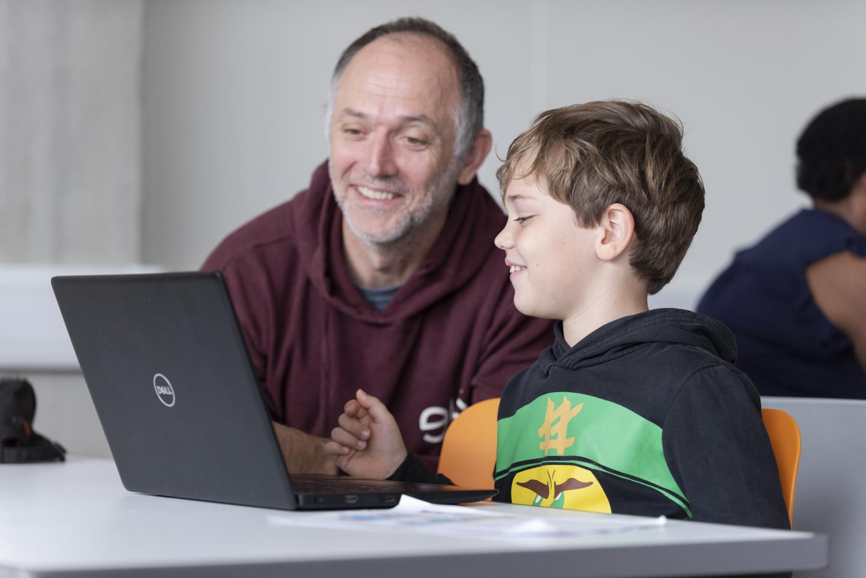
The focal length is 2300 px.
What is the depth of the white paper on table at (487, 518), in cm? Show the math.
Edge pixels: (270, 516), (663, 523)
Actual size ~ 36.1 cm
Apparent size = sqrt((663 - 270)**2 + (523 - 516)**2) = 393 px
Distance = focal length * actual size / apparent size = 2300 * 36.1 / 393 = 211.3 cm
